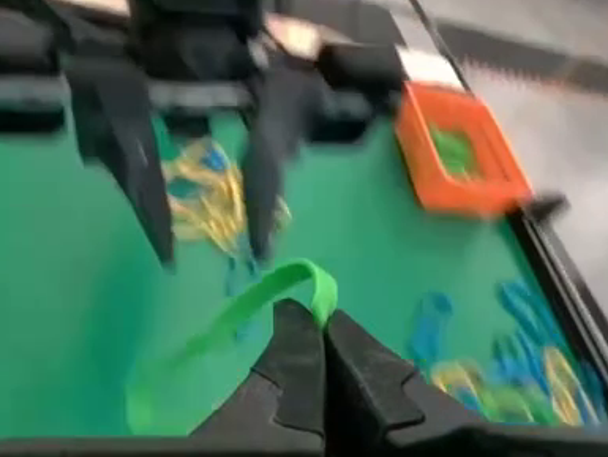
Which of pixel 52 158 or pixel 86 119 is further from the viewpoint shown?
pixel 52 158

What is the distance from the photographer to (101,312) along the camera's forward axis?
1.135 feet

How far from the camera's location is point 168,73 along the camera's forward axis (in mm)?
217

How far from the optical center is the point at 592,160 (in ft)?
9.061

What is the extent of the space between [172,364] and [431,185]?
320mm

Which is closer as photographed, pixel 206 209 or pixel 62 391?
pixel 62 391

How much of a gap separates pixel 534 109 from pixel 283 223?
2.821m

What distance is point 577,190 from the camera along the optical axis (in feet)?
8.173

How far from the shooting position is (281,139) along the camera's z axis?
0.698 ft

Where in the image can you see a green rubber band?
(324, 293)

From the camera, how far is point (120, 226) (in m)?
0.396

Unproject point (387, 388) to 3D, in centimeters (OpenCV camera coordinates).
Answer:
(1.1, 2.2, 7.0)

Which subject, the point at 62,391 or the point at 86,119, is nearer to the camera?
the point at 86,119

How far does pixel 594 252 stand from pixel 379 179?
201.8 centimetres

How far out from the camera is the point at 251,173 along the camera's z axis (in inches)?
8.44

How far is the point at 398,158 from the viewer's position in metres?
0.595

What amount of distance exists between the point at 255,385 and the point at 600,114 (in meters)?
3.658

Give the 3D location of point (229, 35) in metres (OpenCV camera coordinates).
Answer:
(-0.033, -0.083, 0.222)
